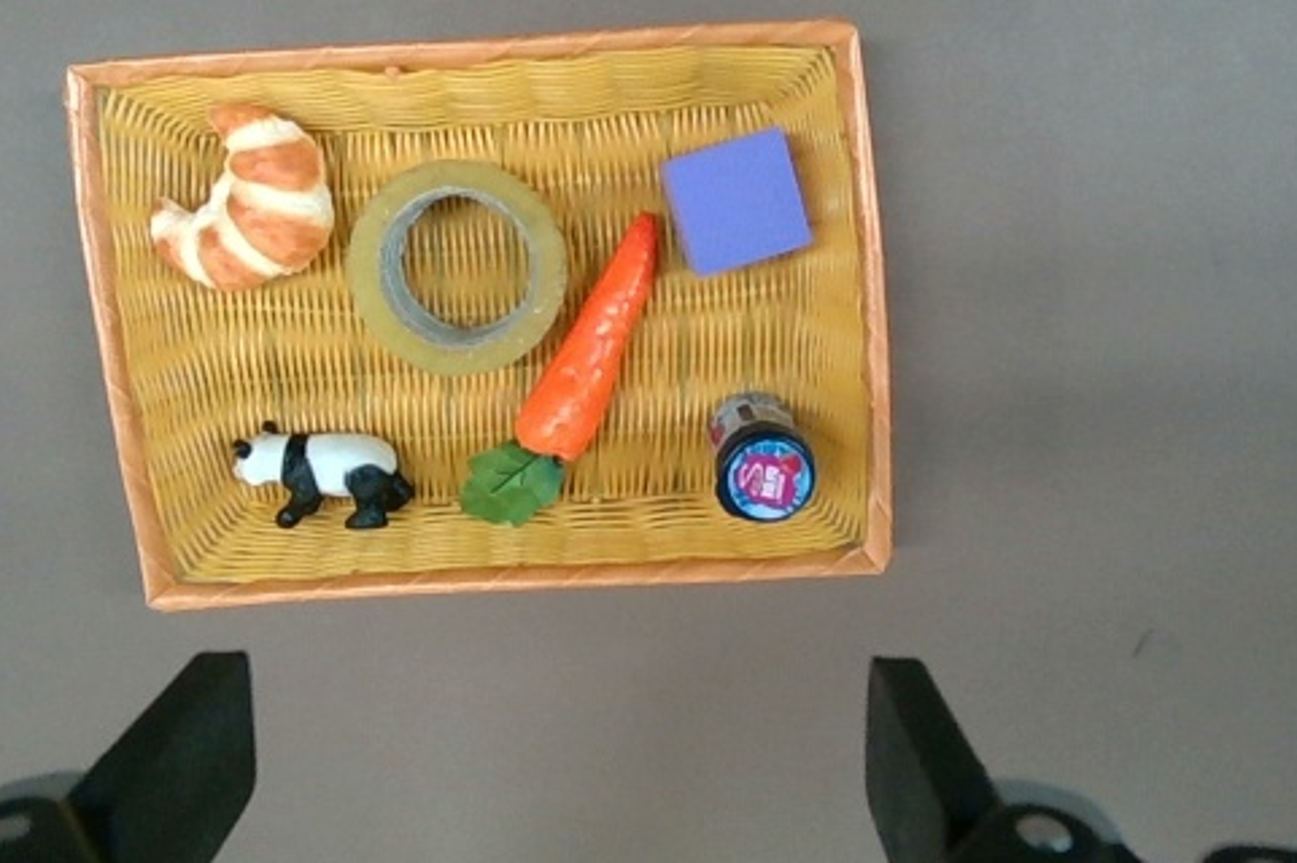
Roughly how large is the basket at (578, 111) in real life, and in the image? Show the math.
Real size ≈ 39.8 cm
Edges: (102, 340), (882, 293)
Size in the image = √((882 − 102)² + (340 − 293)²) = 781 px
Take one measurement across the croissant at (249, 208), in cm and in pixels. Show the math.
Real size ≈ 9.5 cm
Edges: (207, 284), (296, 127)
Size in the image = √((296 − 207)² + (284 − 127)²) = 180 px
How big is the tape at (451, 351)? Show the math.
Real size ≈ 11.2 cm
Edges: (346, 268), (564, 268)
Size in the image = 564 − 346 = 218 px
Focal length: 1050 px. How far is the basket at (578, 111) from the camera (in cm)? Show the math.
Distance from the camera = focal length × real size ÷ size in the image = 1050 × 39.8 ÷ 781 = 53.5 cm
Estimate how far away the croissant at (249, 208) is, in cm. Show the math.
Distance from the camera = focal length × real size ÷ size in the image = 1050 × 9.5 ÷ 180 = 55.4 cm
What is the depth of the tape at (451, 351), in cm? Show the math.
Distance from the camera = focal length × real size ÷ size in the image = 1050 × 11.2 ÷ 218 = 53.9 cm
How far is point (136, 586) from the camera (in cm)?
61.0
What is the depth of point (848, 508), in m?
0.555
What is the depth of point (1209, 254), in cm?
58.9
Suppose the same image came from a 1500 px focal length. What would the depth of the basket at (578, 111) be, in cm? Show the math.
Distance from the camera = focal length × real size ÷ size in the image = 1500 × 39.8 ÷ 781 = 76.4 cm
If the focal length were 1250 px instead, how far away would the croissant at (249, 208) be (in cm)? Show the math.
Distance from the camera = focal length × real size ÷ size in the image = 1250 × 9.5 ÷ 180 = 66.0 cm
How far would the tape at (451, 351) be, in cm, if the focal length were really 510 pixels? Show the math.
Distance from the camera = focal length × real size ÷ size in the image = 510 × 11.2 ÷ 218 = 26.2 cm
